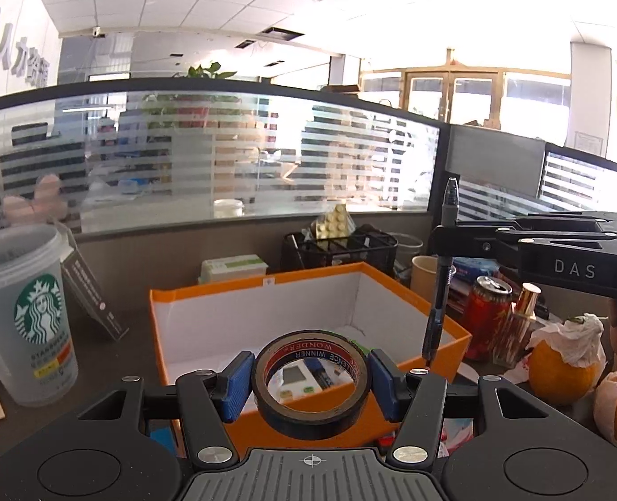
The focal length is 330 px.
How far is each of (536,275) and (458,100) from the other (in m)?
4.774

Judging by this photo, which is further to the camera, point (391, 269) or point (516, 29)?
point (516, 29)

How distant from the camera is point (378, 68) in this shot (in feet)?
16.089

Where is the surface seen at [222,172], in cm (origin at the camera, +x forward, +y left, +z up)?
(49.1, 13.2, 12.1)

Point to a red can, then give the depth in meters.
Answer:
(489, 312), 0.400 meters

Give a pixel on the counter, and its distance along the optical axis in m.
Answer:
(126, 353), 0.378 m

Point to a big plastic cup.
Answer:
(23, 312)

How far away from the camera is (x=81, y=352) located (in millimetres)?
360

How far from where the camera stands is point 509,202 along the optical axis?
0.608 meters

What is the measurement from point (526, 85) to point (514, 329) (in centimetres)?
421.7

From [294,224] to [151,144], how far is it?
0.905 ft

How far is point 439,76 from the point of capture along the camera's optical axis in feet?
13.170

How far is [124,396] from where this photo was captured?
78 mm

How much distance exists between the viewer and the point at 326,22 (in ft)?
12.146

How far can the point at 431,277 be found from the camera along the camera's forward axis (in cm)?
50.2

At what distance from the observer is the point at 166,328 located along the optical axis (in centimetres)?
35.1

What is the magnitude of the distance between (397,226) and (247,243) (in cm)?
34.3

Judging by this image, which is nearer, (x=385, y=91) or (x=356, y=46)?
(x=356, y=46)

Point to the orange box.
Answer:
[420, 362]

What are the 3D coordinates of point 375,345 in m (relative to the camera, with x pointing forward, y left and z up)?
(0.450, -0.094, -0.133)

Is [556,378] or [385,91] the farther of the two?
[385,91]
